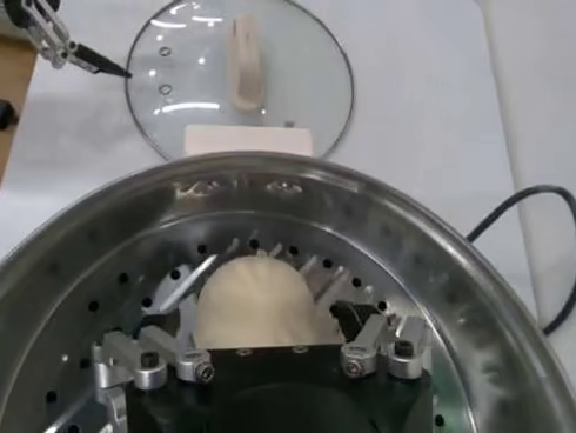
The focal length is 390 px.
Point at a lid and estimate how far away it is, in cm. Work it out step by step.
Pixel: (179, 92)
Opposite edges: (126, 80), (351, 76)
Size in the image = sqrt((351 - 126)^2 + (80 - 76)^2) = 225 px
Physical size ≈ 27.8 cm
Depth = focal length * physical size / size in the image = 390 * 27.8 / 225 = 48.2 cm
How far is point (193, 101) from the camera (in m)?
0.454
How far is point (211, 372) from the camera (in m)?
0.149
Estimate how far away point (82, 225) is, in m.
0.227
